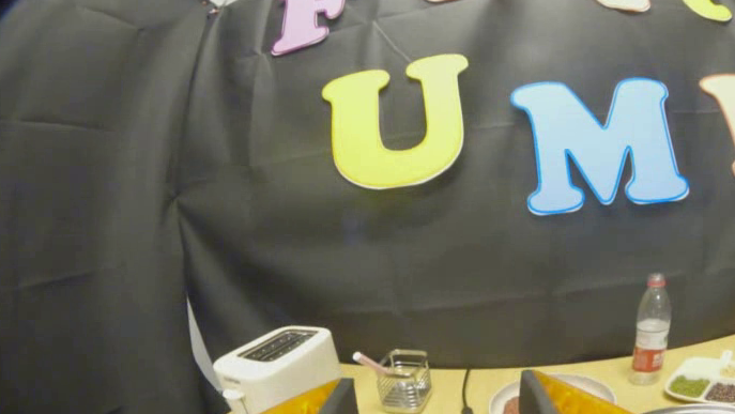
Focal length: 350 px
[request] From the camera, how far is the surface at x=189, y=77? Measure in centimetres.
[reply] 101.8 cm
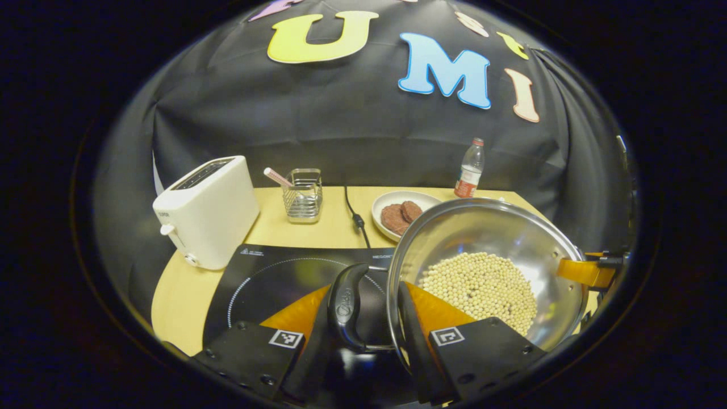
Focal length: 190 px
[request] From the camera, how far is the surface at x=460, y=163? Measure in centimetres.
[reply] 57.3 cm
